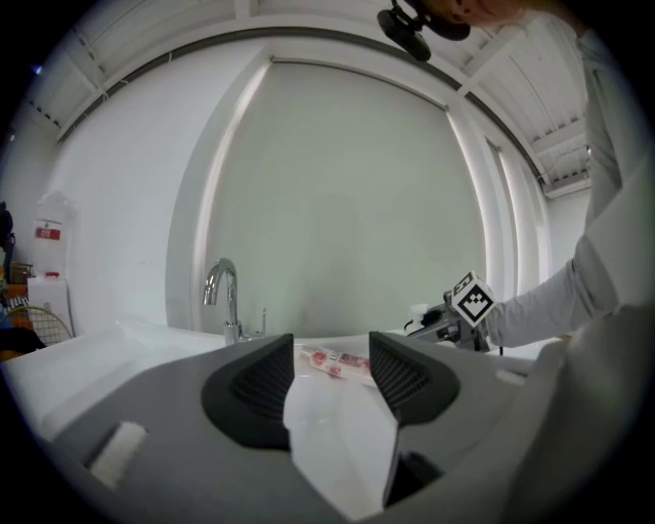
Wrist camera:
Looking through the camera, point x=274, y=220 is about 21.8 inches away.
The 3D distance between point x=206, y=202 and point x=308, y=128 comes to 22.8 inches.
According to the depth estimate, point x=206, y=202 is 19.4 inches from the camera.
